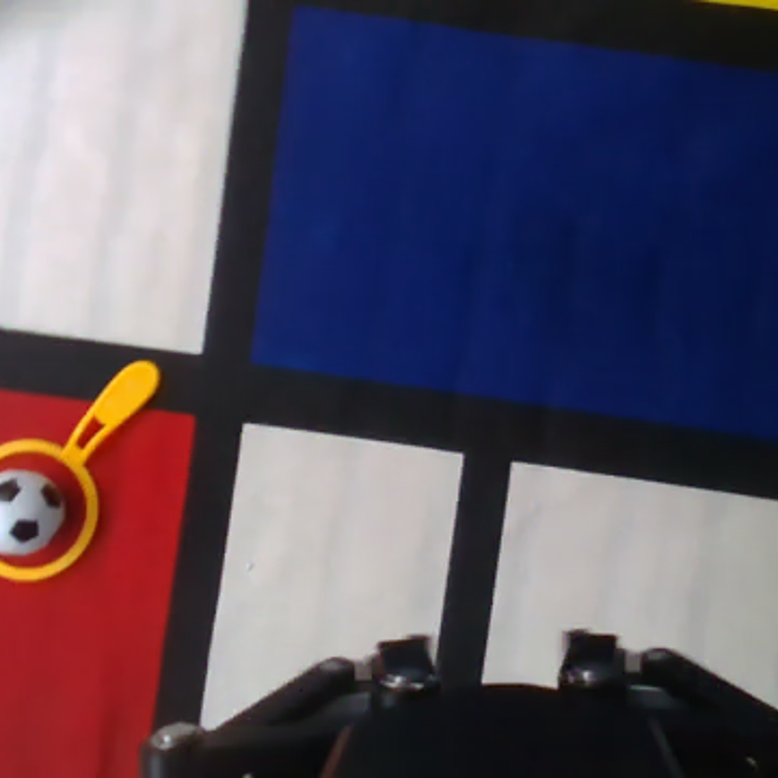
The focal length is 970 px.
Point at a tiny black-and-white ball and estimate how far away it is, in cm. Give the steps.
Position in the image: (18, 500)
Opposite edges: (17, 470), (17, 554)
Size in pixels = 554 − 470 = 84 px
Physical size ≈ 3.4 cm
Depth = focal length × physical size / size in pixels = 970 × 3.4 / 84 = 39.3 cm
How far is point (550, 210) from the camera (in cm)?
42.6
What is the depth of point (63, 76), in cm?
42.7
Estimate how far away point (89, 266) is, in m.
0.43
